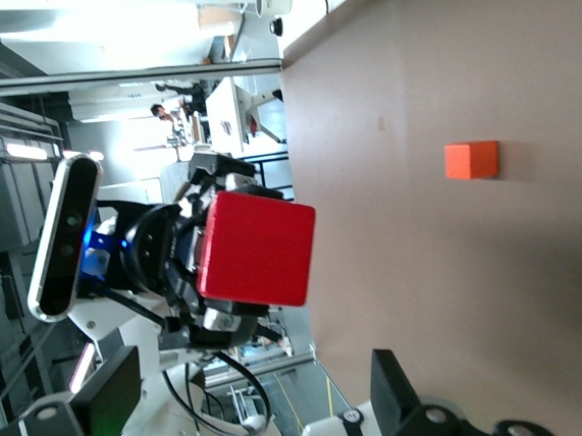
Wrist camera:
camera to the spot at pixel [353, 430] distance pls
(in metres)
0.933
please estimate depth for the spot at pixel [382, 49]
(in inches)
31.2
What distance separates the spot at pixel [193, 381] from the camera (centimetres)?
48.1
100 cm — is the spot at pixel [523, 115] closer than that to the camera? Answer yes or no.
Yes
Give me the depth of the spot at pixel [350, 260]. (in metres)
1.130
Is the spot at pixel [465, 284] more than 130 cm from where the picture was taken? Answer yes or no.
No
